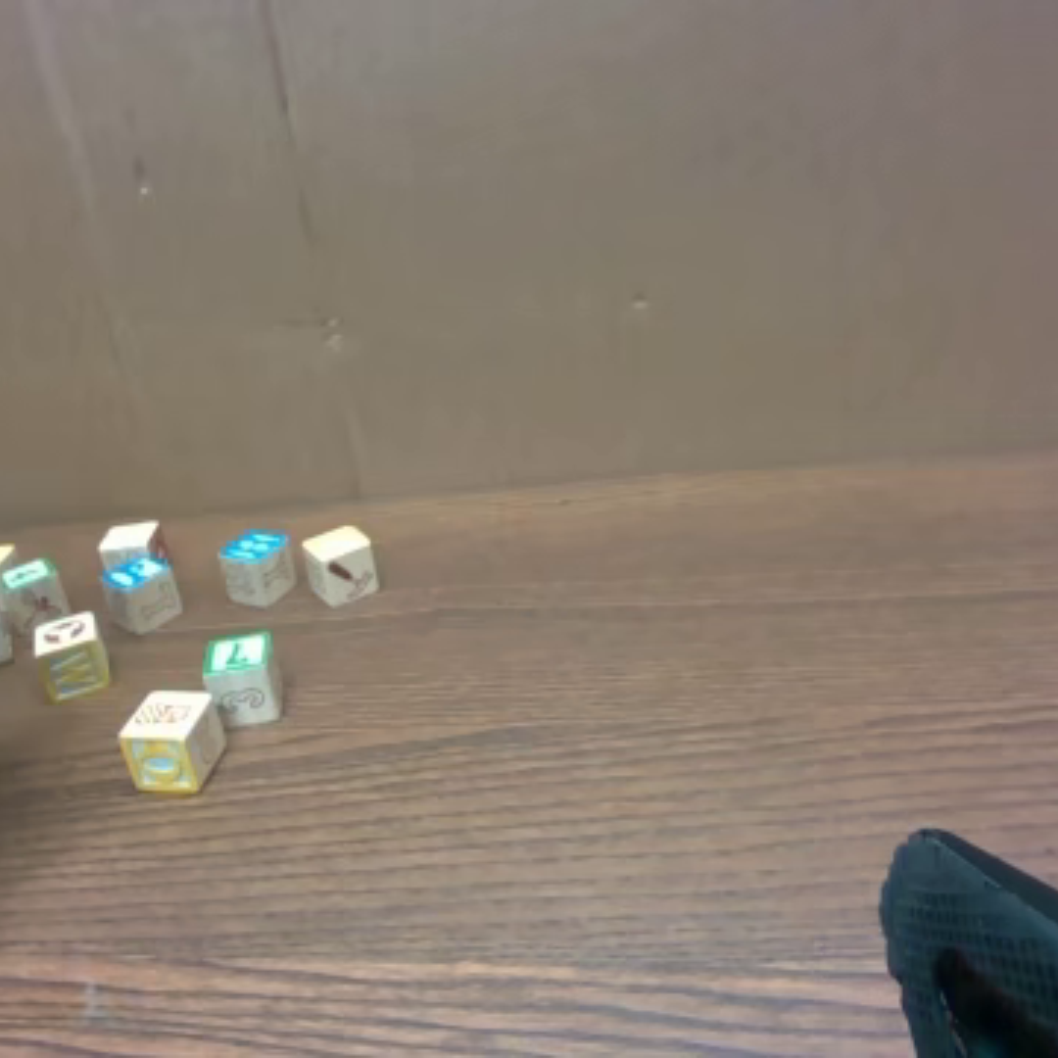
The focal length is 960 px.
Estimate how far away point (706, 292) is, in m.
0.568
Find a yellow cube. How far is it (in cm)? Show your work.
Pixel: (174, 739)
Edges: (121, 742), (224, 742)
Span in the image = 224 - 121 = 103 px
Physical span ≈ 4.3 cm
Distance from the camera = focal length * physical span / span in the image = 960 * 4.3 / 103 = 40.1 cm
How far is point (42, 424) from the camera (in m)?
0.674
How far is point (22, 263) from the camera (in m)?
0.621
